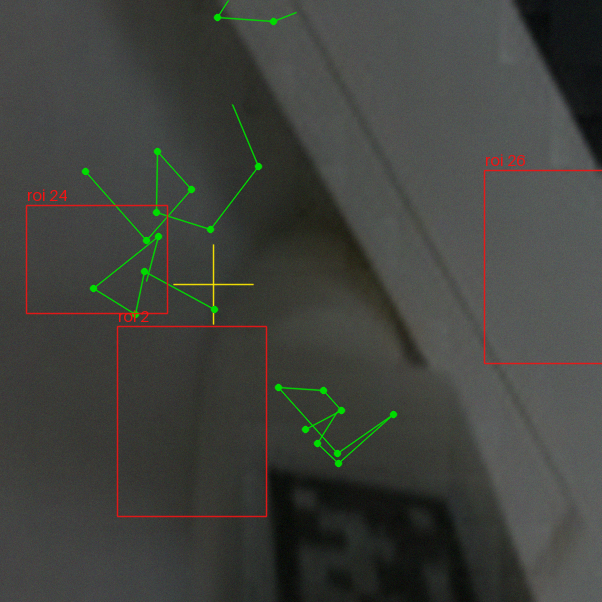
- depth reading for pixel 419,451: 12 cm
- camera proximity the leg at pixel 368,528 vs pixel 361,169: the leg at pixel 368,528
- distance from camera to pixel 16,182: 16 cm
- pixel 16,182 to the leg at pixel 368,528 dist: 8 cm
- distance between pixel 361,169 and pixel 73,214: 5 cm
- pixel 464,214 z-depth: 13 cm
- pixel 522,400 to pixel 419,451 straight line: 3 cm
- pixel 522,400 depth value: 14 cm
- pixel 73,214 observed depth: 16 cm
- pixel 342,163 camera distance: 13 cm
